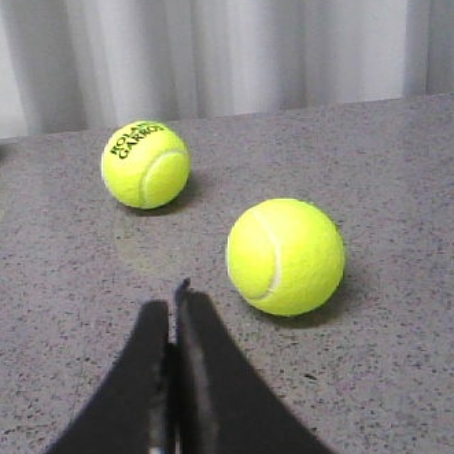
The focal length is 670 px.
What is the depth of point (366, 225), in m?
0.469
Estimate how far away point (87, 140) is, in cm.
66.6
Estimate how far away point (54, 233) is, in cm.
51.0
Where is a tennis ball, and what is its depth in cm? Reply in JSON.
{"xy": [285, 253], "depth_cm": 36.2}
